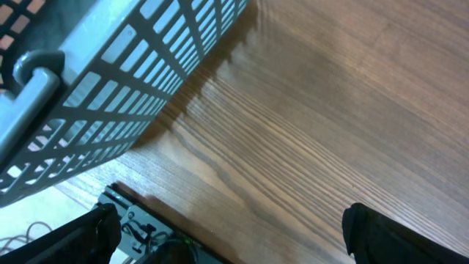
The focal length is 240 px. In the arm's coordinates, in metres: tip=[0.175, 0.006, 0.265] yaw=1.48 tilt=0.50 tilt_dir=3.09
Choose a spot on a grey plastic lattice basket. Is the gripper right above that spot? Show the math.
Grey plastic lattice basket: at (135, 43)
Where the gripper would land: (237, 161)
Gap right in the picture ≈ -0.068 m
Gap up in the picture ≈ 0.095 m
Picture right, in the arm's axes = (cos(yaw), sin(yaw)) = (cos(1.48), sin(1.48)) = (0.091, 0.996)
Picture up, in the arm's axes = (-sin(yaw), cos(yaw)) = (-0.996, 0.091)
Move = gap right × picture right + gap up × picture up = -0.068 × (0.091, 0.996) + 0.095 × (-0.996, 0.091) = (-0.101, -0.059) m
Target = tip + move = (0.175, 0.006) + (-0.101, -0.059) = (0.074, -0.053) m
Length of the move = √((-0.101)² + (-0.059)²) = 0.117 m
Lined up (within 0.02 m)? 0.117 ≥ 0.02, so no
